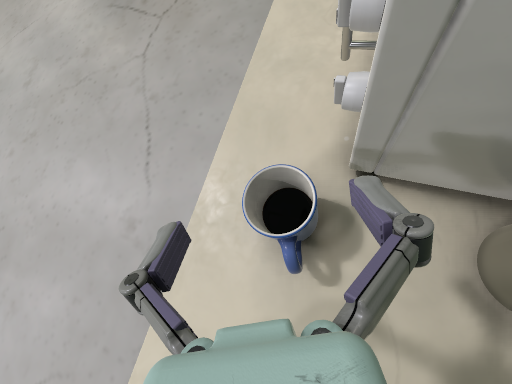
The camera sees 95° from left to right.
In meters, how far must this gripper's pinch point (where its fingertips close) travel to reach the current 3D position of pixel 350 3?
0.16

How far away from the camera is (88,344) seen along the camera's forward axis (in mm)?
1335

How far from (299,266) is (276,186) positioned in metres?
0.11

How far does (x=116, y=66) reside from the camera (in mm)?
2011

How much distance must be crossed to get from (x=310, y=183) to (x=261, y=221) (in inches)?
3.60

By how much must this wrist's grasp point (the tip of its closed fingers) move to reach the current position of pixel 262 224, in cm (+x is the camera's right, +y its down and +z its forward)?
(0.4, 3.1, 16.8)

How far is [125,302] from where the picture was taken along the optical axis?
4.416 feet

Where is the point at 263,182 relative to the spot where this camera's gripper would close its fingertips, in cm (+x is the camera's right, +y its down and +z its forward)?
(0.5, -2.2, 15.1)

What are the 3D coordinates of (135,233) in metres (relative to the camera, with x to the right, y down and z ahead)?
(-0.754, 0.260, 1.463)

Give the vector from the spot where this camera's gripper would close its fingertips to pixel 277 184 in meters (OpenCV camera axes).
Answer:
(0.024, -0.020, 0.173)

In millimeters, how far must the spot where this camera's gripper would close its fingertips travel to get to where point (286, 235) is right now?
110

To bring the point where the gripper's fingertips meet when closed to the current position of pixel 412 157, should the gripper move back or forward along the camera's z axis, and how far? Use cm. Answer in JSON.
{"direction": "forward", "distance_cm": 10.6}

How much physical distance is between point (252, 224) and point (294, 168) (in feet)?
0.24

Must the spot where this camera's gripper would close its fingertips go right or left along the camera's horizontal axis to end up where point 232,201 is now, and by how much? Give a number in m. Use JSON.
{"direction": "left", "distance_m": 0.041}

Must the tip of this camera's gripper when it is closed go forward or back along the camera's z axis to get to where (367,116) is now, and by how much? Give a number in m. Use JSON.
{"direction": "forward", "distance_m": 0.070}

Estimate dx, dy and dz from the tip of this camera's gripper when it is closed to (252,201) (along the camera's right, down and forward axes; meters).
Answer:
(-0.008, 0.001, 0.148)

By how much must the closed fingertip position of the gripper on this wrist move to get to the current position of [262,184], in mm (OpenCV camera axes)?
(4, -20, 153)

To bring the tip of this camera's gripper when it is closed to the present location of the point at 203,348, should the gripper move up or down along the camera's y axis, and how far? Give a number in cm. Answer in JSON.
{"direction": "down", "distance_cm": 3.2}

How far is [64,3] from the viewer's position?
2.61m

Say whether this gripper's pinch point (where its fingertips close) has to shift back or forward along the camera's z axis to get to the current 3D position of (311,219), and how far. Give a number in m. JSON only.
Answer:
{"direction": "forward", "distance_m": 0.103}
